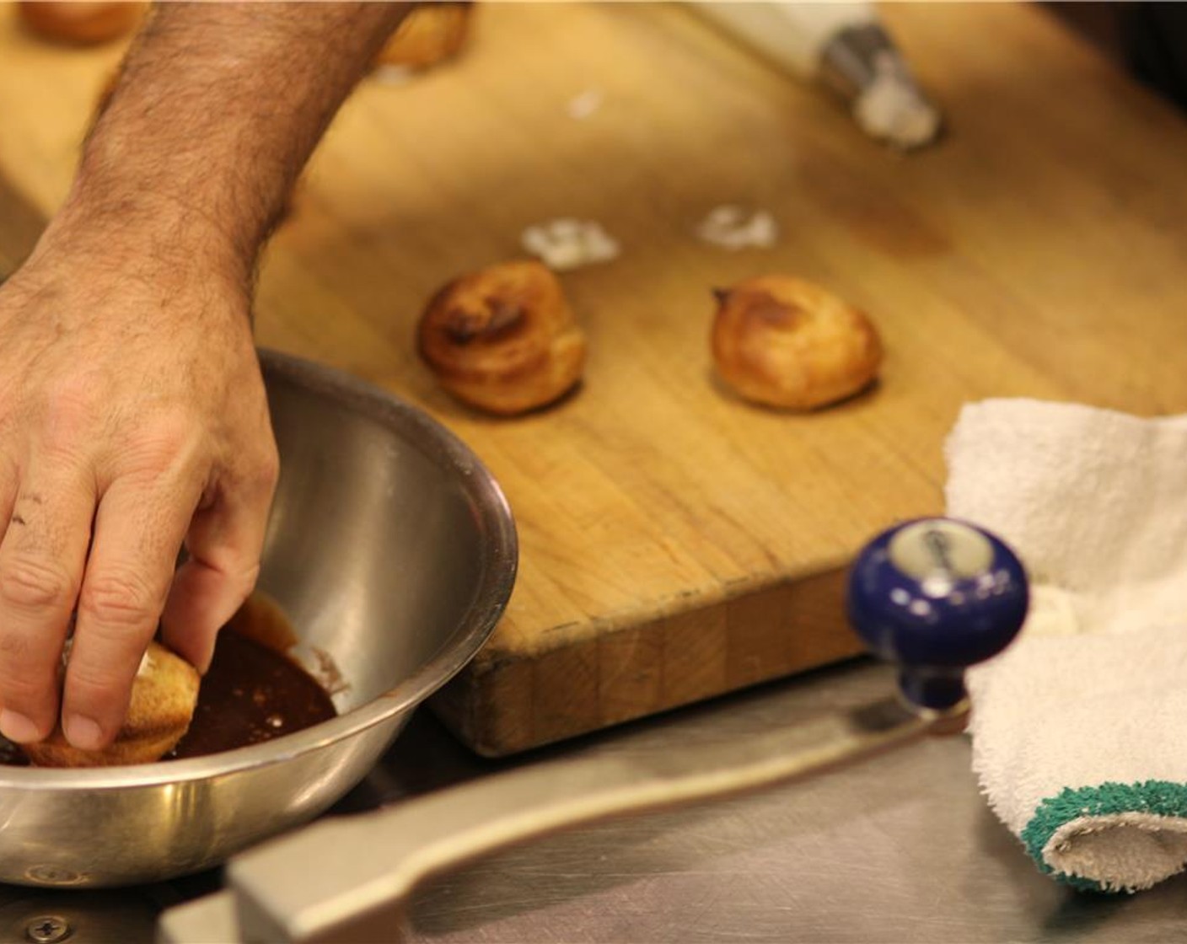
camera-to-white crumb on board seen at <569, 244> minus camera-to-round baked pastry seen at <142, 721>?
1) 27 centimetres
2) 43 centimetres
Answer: 1
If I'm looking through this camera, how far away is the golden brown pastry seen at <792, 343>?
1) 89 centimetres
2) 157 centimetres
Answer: 1
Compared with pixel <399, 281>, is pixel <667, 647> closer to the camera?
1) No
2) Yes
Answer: 2
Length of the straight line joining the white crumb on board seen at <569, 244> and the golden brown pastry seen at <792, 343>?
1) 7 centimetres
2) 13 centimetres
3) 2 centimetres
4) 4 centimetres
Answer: 2
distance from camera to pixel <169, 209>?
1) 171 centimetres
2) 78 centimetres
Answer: 2
